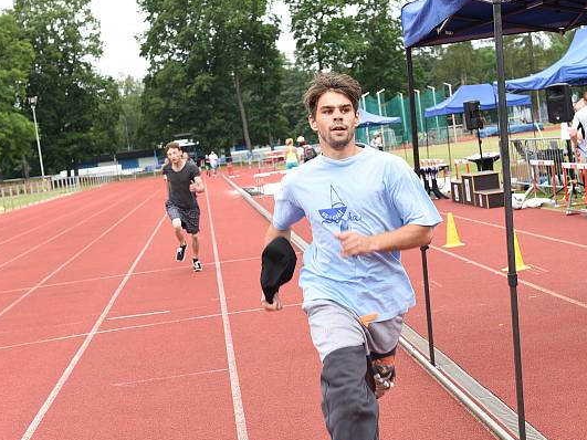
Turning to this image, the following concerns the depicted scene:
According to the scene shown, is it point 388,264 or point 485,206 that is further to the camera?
point 485,206

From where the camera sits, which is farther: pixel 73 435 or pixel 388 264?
pixel 73 435

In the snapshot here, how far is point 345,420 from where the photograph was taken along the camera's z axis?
341 centimetres

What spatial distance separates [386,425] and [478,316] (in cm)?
285

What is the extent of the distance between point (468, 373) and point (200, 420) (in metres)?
1.82

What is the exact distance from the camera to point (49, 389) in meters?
7.19

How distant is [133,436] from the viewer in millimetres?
5679

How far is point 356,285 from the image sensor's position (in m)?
3.74

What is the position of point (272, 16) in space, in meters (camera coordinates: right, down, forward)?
(-1.81, -17.70, 78.40)

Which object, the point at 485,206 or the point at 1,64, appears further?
the point at 1,64

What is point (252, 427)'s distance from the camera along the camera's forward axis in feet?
18.2

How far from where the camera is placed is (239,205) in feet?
91.4

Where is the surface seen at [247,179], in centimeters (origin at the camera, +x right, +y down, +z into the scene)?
(-235, -206, 4611)

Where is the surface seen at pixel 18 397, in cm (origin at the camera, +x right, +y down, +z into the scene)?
(-211, 137, 707)

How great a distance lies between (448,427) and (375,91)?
71.0m

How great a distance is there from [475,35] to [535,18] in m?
0.56

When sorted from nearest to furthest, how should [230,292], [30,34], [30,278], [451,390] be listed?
[451,390], [230,292], [30,278], [30,34]

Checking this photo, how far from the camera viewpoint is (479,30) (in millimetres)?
8164

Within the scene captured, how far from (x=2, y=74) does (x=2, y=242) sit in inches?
1787

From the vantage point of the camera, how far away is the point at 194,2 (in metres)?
76.1

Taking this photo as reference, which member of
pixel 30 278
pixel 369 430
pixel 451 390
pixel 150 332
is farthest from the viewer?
pixel 30 278

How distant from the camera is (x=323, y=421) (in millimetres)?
5525

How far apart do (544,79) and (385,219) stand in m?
16.4
